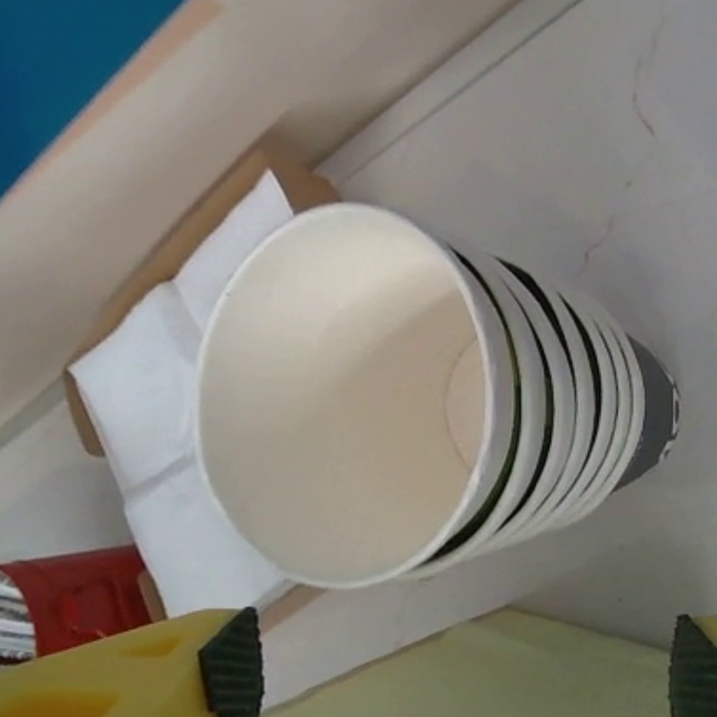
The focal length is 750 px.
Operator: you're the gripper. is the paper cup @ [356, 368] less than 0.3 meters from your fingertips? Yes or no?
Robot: yes
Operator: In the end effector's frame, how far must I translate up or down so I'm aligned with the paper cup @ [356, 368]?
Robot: down by 0.025 meters
